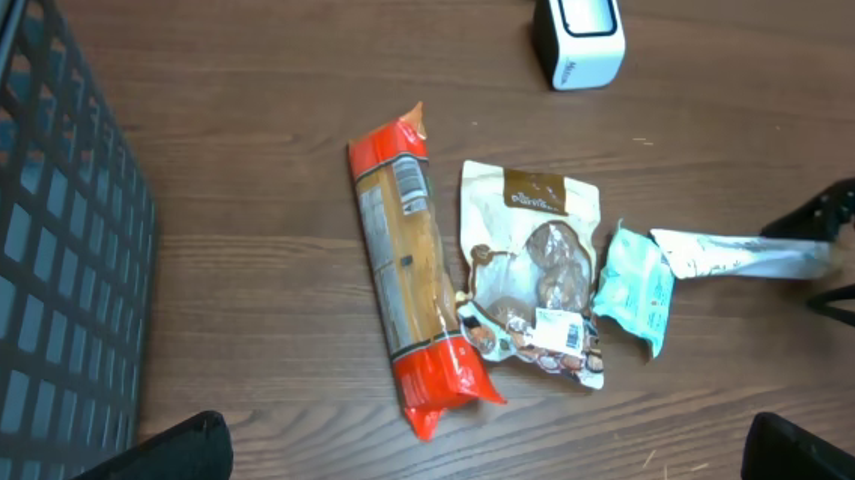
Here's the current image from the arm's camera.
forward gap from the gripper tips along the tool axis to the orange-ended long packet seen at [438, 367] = 24.3 cm.
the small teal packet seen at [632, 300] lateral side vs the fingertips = Right.
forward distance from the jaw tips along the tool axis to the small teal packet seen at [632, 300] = 34.3 cm.
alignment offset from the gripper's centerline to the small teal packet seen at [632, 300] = 15.0 cm to the right; 16.7 cm down.
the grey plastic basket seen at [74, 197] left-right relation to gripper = Left.
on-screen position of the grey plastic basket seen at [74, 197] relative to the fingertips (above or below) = Above.
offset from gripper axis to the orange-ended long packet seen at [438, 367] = 3.2 cm to the left; 17.2 cm down.
